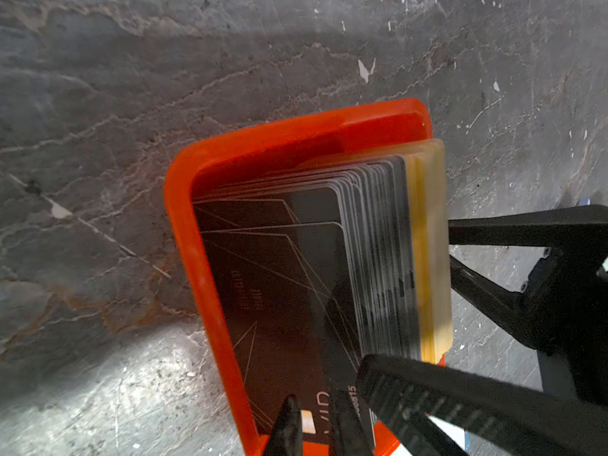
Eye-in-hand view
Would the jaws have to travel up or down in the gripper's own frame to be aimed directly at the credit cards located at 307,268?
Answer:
up
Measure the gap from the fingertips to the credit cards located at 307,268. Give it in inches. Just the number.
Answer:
1.6
